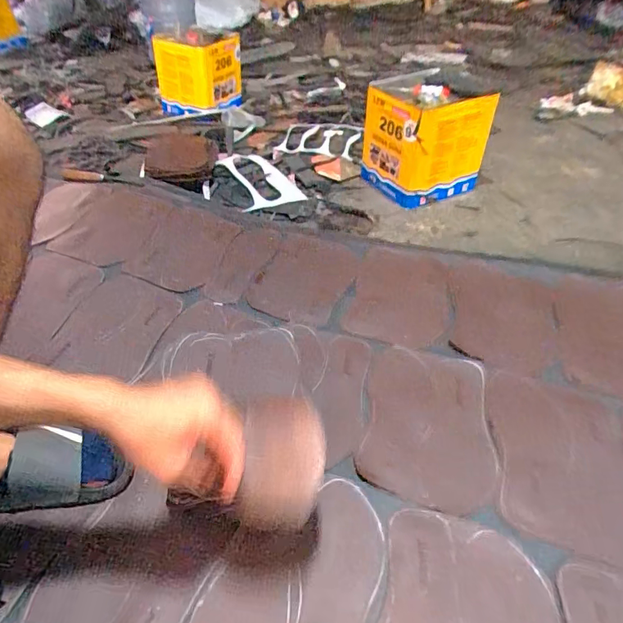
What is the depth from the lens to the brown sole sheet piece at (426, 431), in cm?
61.8
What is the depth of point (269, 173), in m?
1.276
